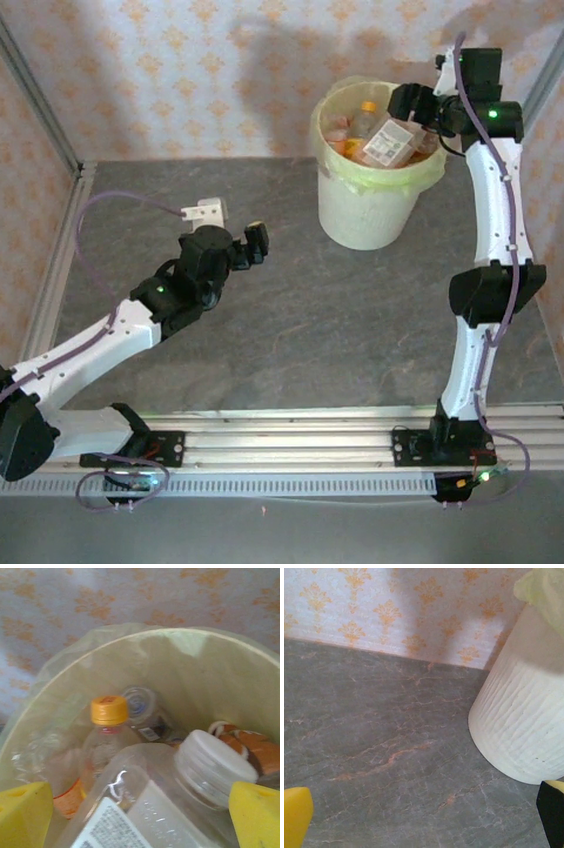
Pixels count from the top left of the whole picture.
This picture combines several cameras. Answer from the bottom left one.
TCP line-up move for the pale green liner at <202, 667> ... 59mm to the right / 10mm up
the orange-capped bottle at <109, 714> lateral offset from the gripper axis ... 26mm to the left
the pale green liner at <202, 667> z-depth ... 218mm
sideways offset of the orange-labelled bottle at <257, 752> from fingertips ... 84mm to the right
